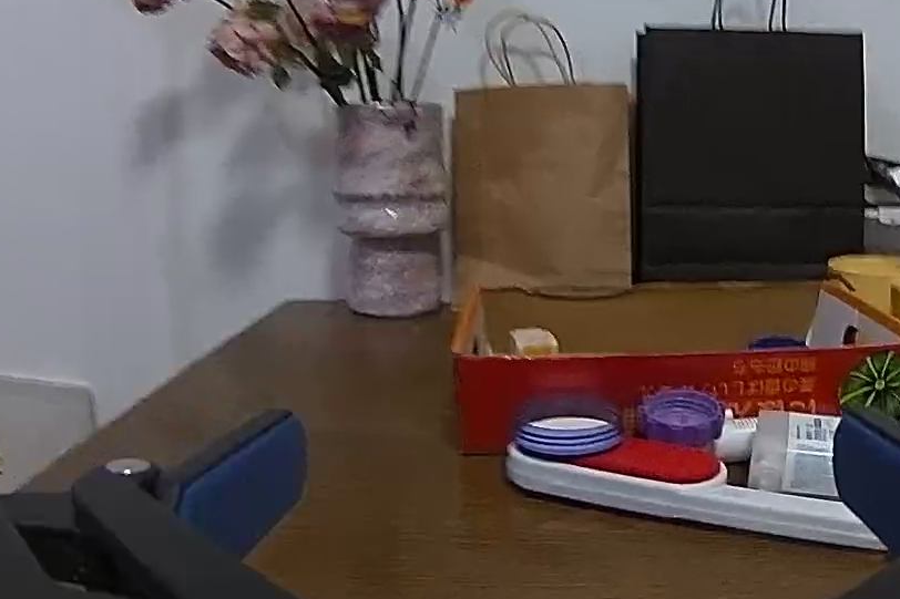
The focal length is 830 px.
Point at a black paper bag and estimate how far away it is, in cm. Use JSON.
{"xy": [752, 125], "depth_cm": 89.9}
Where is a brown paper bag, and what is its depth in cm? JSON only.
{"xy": [542, 155], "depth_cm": 95.4}
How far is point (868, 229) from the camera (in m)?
0.913
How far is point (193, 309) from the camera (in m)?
1.046
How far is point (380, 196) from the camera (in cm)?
89.5
